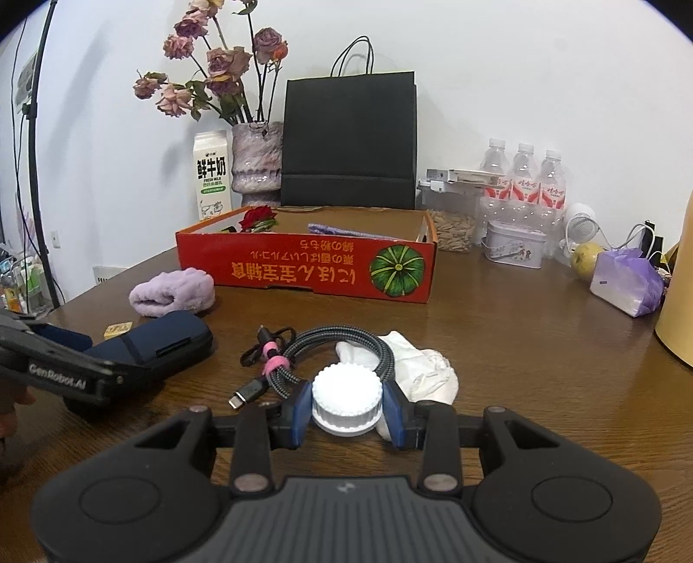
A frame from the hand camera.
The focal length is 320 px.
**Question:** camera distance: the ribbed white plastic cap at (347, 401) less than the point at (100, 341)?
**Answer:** Yes

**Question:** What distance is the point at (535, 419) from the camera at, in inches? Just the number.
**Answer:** 7.4

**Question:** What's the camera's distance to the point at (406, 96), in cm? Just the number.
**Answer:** 44.8

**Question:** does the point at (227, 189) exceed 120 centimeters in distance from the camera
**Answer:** No

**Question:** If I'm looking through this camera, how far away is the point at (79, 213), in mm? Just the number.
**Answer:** 922

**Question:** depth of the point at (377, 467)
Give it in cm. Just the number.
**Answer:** 16.1

